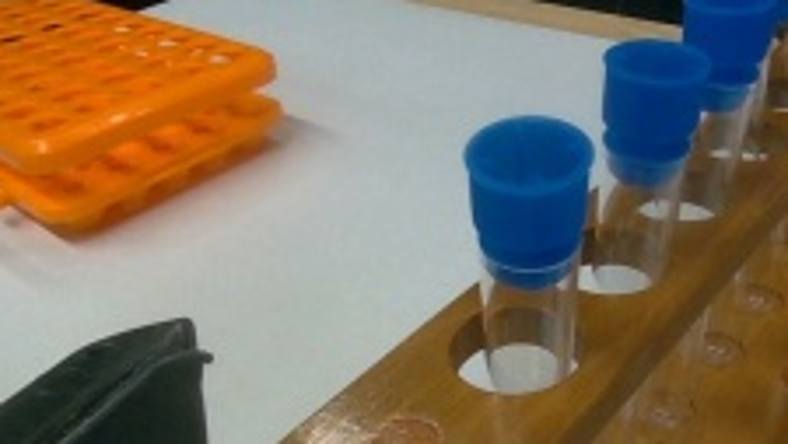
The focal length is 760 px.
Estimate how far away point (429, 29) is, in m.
0.517
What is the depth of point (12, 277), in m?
0.308
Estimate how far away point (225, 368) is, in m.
0.256
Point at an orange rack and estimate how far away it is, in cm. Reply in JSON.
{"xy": [82, 103], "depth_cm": 32.7}
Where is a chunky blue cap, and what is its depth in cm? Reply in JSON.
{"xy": [726, 12], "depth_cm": 13.2}
